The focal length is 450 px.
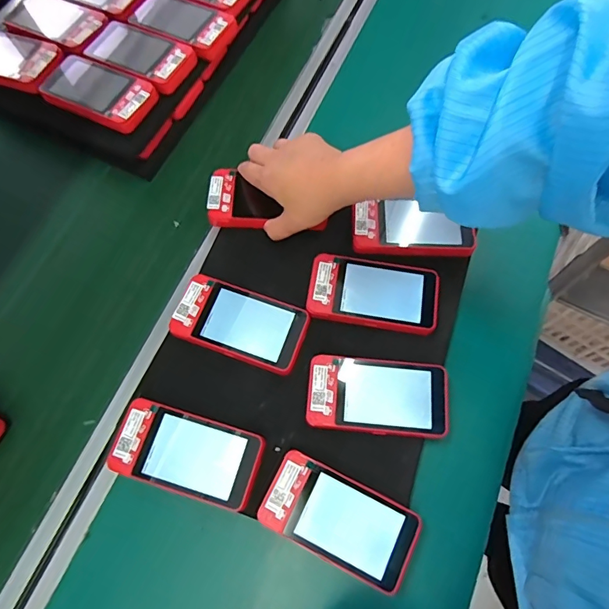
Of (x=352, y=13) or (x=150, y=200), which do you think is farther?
(x=352, y=13)

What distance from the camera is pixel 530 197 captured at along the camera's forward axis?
279 millimetres

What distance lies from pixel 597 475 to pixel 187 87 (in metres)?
0.545

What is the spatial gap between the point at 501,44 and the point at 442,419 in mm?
278

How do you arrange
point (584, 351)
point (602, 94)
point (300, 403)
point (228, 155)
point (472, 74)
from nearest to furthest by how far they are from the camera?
point (602, 94)
point (472, 74)
point (300, 403)
point (228, 155)
point (584, 351)

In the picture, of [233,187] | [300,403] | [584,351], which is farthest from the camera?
[584,351]

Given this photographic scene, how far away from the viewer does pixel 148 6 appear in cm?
51.6

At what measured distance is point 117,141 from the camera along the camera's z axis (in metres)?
0.482

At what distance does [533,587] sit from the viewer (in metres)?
0.377

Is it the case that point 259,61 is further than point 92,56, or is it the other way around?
point 259,61

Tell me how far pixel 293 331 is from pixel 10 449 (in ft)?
0.913

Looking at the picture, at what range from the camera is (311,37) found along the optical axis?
60.6 cm

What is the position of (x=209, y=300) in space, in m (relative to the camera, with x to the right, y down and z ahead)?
(-0.088, -0.004, 0.421)

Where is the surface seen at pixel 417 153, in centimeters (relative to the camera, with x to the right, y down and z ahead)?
(7.2, -9.6, 28.9)

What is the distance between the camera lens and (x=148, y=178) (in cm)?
51.2

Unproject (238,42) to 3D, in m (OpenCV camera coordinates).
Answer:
(-0.083, -0.328, 0.571)

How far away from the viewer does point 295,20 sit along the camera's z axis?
1.973 feet

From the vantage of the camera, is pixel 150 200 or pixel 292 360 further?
pixel 150 200

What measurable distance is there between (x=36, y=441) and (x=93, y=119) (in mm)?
327

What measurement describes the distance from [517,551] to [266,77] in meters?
0.616

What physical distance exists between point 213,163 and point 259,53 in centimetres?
16.8

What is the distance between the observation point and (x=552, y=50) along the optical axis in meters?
0.238

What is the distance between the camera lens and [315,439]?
1.295 ft
